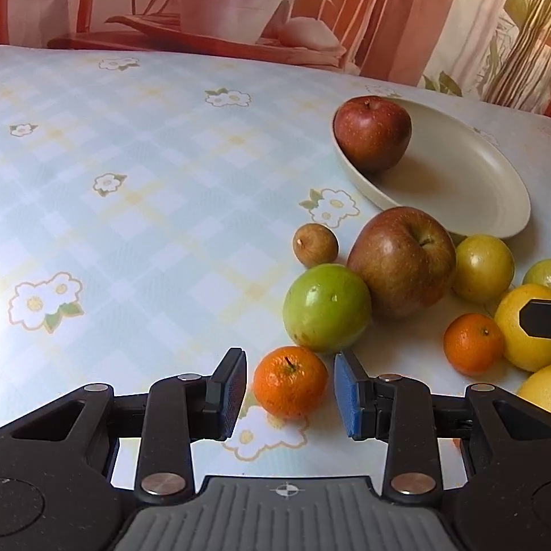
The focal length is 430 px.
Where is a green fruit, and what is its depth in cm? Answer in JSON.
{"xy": [328, 307], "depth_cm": 20.1}
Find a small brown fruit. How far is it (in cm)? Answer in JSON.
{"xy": [315, 245], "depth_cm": 25.3}
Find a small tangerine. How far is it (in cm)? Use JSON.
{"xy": [291, 381], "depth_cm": 18.6}
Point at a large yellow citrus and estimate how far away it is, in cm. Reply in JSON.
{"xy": [537, 353], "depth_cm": 21.9}
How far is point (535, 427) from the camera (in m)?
0.075
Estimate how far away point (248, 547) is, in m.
0.047
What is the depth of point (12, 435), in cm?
6.7
